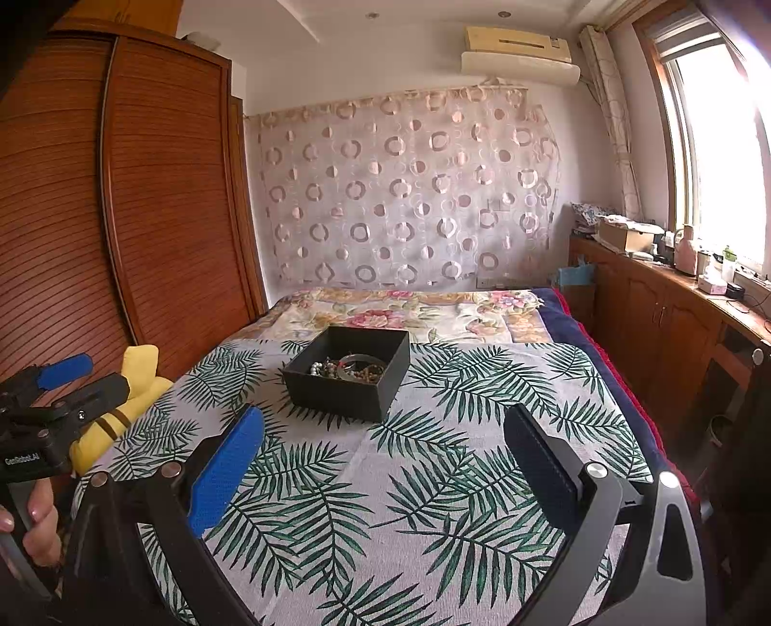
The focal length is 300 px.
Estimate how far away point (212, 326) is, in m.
1.150
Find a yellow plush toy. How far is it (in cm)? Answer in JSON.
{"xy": [140, 359], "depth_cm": 53.3}
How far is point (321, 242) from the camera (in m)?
2.208
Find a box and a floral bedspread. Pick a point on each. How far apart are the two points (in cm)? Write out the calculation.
Box: at (349, 398), depth ≈ 32.4 cm
Floral bedspread: at (432, 316), depth ≈ 128.3 cm
Offset in the image plane ≈ 27.6 cm
Depth offset = 128.3 - 32.4 = 95.9 cm
Distance = sqrt(offset in the image plane^2 + depth offset^2) = sqrt(27.6^2 + 95.9^2) = 99.8 cm
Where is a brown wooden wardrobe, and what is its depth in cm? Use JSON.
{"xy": [172, 203], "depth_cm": 85.6}
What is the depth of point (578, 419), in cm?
28.0
